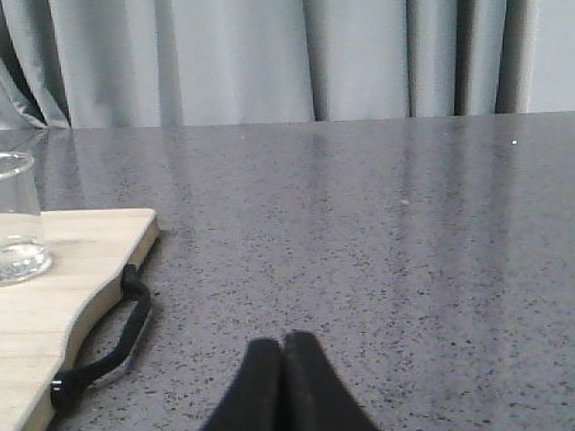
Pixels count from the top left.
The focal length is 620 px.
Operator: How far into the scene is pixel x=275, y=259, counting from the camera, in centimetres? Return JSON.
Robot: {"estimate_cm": 38.7}
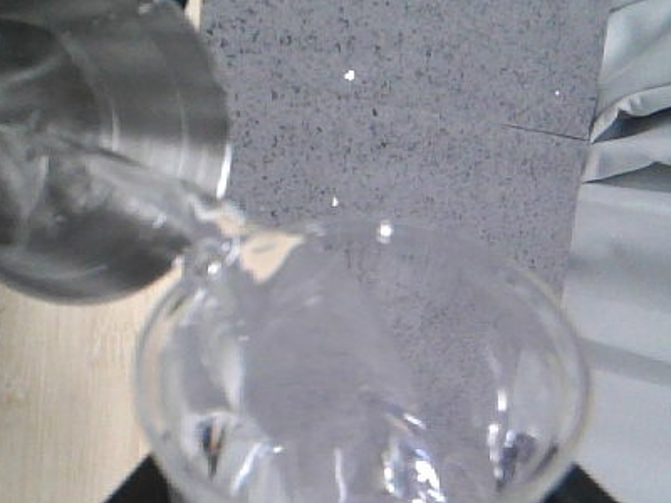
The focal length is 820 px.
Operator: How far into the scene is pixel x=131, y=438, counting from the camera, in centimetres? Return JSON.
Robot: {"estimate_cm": 30.2}
